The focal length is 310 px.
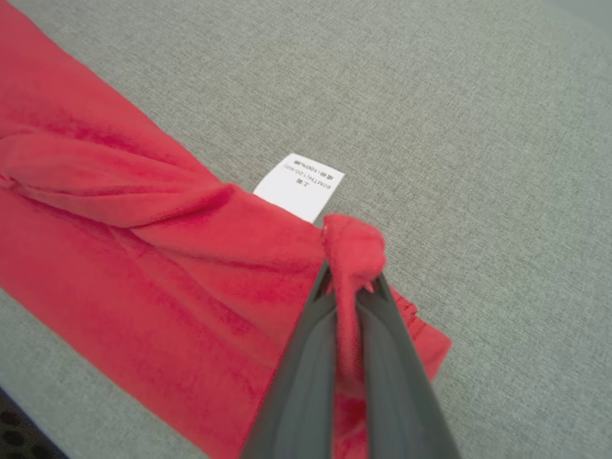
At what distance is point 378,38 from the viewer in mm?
217

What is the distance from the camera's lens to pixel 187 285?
15.9cm

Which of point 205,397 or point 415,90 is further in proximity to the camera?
point 415,90

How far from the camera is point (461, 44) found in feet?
0.720

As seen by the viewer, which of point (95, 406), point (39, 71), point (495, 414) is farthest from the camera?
point (39, 71)

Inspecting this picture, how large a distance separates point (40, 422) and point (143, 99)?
0.182 metres

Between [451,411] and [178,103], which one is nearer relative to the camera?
[451,411]

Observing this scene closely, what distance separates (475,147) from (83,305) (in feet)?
0.759

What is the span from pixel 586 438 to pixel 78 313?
25.2 centimetres

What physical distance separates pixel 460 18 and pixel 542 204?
0.164m

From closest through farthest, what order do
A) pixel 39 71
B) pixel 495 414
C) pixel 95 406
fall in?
pixel 495 414 < pixel 95 406 < pixel 39 71

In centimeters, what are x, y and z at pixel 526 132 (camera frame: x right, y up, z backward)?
(14.4, 6.3, -19.0)

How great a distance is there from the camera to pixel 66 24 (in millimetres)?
223

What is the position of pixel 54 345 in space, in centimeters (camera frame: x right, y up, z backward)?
(-12.7, -5.9, -16.8)

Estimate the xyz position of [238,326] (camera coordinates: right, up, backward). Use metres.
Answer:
(-0.031, -0.045, -0.151)

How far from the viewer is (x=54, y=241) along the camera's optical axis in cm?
17.2

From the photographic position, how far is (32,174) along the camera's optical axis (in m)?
0.159

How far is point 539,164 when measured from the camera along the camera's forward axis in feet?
0.597

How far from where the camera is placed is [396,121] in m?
0.191

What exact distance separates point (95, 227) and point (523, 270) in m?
0.227

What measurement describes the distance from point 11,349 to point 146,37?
0.661 feet

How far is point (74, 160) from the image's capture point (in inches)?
6.28

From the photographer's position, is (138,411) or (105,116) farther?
(105,116)
